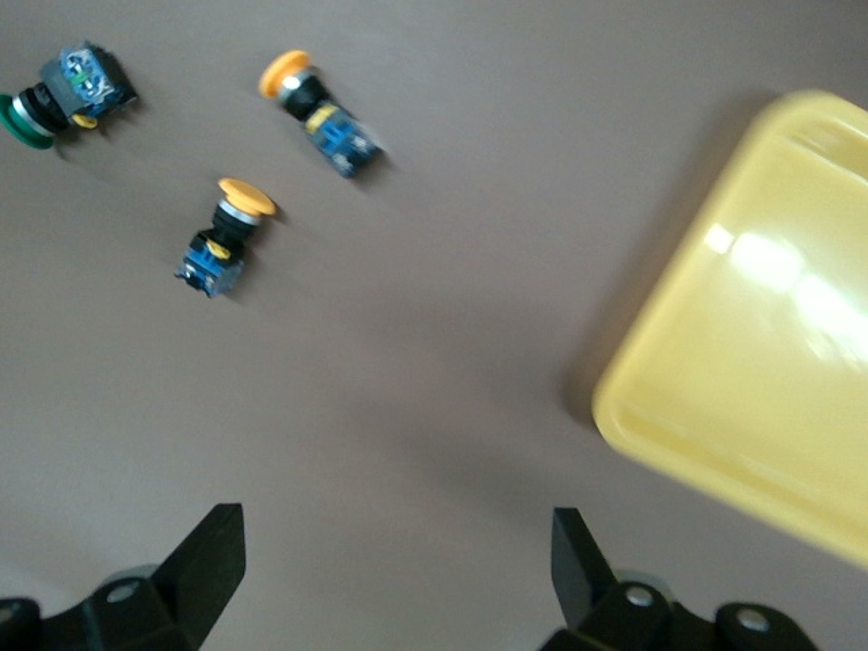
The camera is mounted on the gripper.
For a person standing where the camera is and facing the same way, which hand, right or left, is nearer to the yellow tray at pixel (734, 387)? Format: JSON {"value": "right"}
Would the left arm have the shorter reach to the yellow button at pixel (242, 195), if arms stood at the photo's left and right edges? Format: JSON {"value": "yes"}
